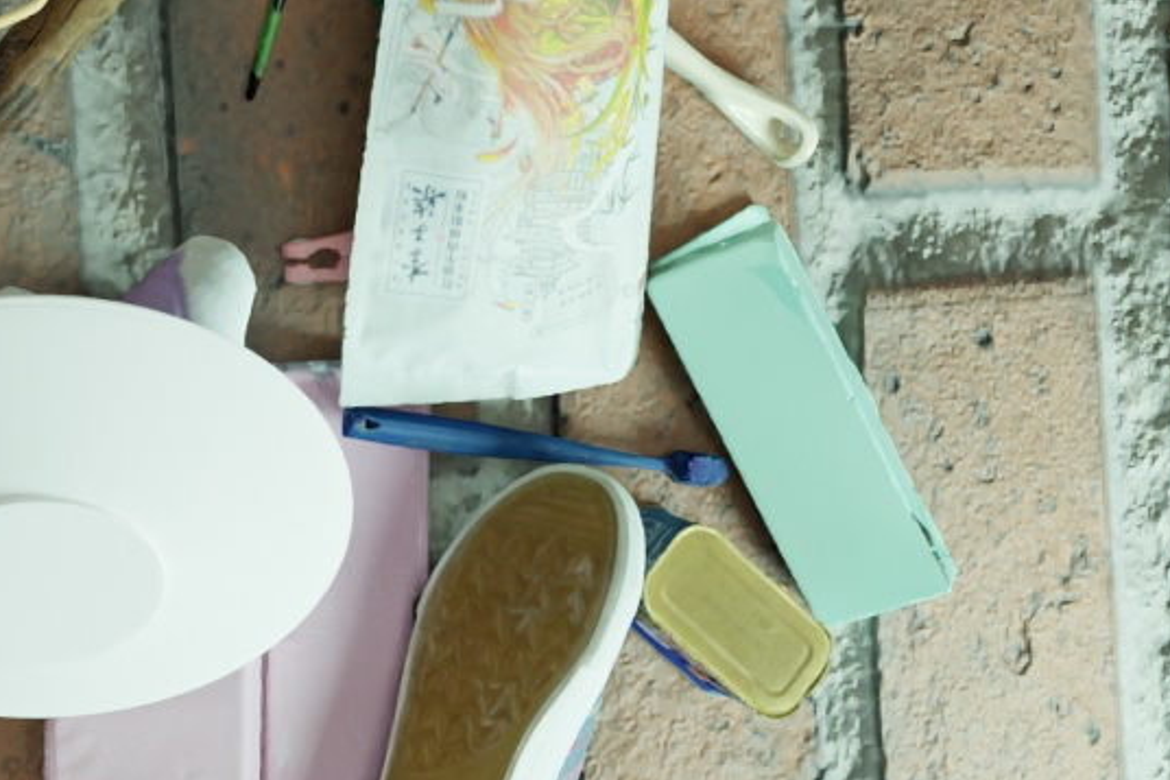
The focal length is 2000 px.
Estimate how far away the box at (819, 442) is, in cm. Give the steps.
Opposite edges: (702, 232), (894, 610)
Physical span across the line of sight ≈ 19.5 cm
Span in the image = √((894 − 702)² + (610 − 232)²) = 424 px
Distance = focal length × physical span ÷ span in the image = 2000 × 19.5 ÷ 424 = 92.0 cm
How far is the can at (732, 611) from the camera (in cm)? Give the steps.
Opposite edges: (639, 514), (823, 676)
Physical span across the line of sight ≈ 10.9 cm
Span in the image = √((823 − 639)² + (676 − 514)²) = 245 px
Distance = focal length × physical span ÷ span in the image = 2000 × 10.9 ÷ 245 = 89.0 cm
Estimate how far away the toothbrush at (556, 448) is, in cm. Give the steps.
Opposite edges: (342, 421), (728, 477)
Physical span across the line of sight ≈ 17.1 cm
Span in the image = √((728 − 342)² + (477 − 421)²) = 390 px
Distance = focal length × physical span ÷ span in the image = 2000 × 17.1 ÷ 390 = 87.7 cm
